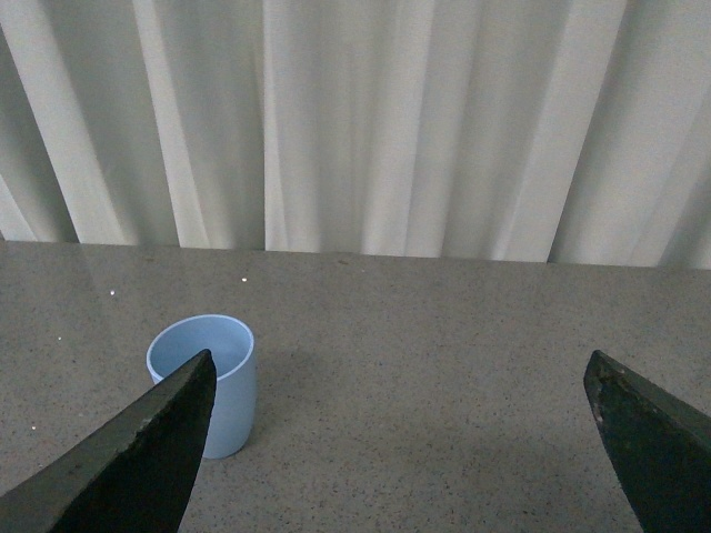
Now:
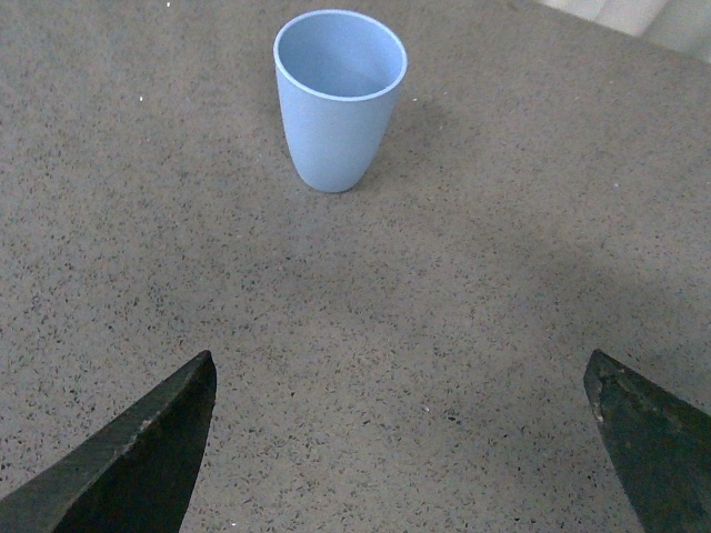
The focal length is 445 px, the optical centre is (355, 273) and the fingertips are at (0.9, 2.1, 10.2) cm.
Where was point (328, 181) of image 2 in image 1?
[219, 448]
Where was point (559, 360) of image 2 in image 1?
out of view
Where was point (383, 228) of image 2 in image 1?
[279, 473]
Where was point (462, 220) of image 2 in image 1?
[347, 441]
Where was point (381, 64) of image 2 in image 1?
[238, 341]
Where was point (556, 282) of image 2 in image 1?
[440, 468]
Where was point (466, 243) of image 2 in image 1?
[355, 461]
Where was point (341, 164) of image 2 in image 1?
[227, 430]
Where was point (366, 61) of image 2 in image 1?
[227, 343]
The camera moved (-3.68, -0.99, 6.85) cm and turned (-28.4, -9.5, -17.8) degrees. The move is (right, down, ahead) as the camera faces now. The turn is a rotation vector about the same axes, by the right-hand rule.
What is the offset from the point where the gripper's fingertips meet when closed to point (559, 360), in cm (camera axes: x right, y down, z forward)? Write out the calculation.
Same point in image 1: out of view, so can't triangulate
Estimated depth ~ 29.8 cm
Right of the camera ~ 13.8 cm
Down from the camera ~ 5.9 cm
Offset = (right, down, depth) - fingertips = (13.8, 5.9, 29.8) - (0.9, 2.1, 10.2) = (12.9, 3.8, 19.6) cm
Between the fingers? no
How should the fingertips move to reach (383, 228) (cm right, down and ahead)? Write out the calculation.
Same point in image 1: (279, 473)
Lens distortion: small
Without the rotation = (279, 473) rotated by (28.4, 9.5, 17.8) degrees = (337, 224)
Disparity in x = 337 - 383 = -46 px
Pixels from centre = 337 - 355 = -18 px
Depth = (focal length * move right - pixels from centre * move ahead) / disparity = (445 * (-3.68) - (-18) * 6.85) / (-46) = (-1637.6 - (-123.3)) / (-46) = -1514.3 / (-46) = 32.9 cm
Right of the camera = (x - centre x) * depth / focal length = (383 - 355) * 32.9 / 445 = 2.1 cm
Down from the camera = (y - centre y) * depth / focal length = (228 - 273) * 32.9 / 445 = -3.3 cm
Offset = (right, down, depth) - fingertips = (2.1, -3.3, 32.9) - (0.9, 2.1, 10.2) = (1.2, -5.4, 22.7) cm
Between the fingers? no
